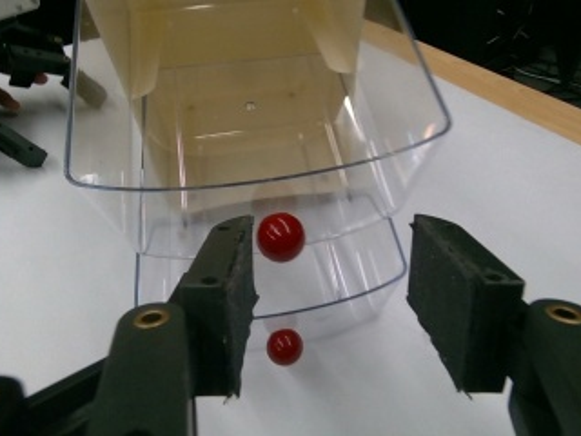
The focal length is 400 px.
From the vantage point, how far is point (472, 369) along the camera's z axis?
0.073 m

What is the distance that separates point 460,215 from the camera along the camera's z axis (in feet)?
0.925

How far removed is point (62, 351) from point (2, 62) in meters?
0.268

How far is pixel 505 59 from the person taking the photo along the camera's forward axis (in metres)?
1.834

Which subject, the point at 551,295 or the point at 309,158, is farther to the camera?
the point at 309,158

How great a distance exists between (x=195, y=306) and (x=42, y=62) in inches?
15.51

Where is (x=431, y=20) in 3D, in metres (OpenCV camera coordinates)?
(0.597, -0.837, 1.652)

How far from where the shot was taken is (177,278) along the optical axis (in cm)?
25.1

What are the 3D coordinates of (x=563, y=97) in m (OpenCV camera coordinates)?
(1.184, -0.524, 1.671)

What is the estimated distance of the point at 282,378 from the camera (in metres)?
0.206

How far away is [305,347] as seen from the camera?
8.55 inches

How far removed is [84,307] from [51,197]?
0.385 feet

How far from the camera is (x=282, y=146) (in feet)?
1.026

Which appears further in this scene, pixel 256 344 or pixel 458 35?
pixel 458 35

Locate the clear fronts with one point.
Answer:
(249,109)

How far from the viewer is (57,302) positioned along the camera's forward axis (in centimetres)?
24.4

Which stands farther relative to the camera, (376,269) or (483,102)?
(483,102)

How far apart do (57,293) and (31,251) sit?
4.7 centimetres
